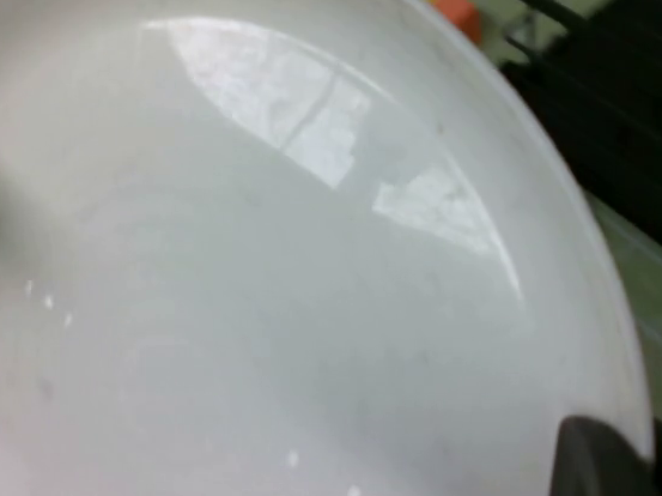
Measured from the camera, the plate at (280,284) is 6 inches away.
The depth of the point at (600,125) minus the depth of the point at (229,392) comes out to 13 inches.
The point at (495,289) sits 5 inches from the camera.
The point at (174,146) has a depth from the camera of 7 inches.
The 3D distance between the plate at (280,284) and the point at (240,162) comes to 1 inch.
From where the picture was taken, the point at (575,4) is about 23 inches away.
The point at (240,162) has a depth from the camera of 6 inches.
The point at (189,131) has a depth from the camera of 7 inches.
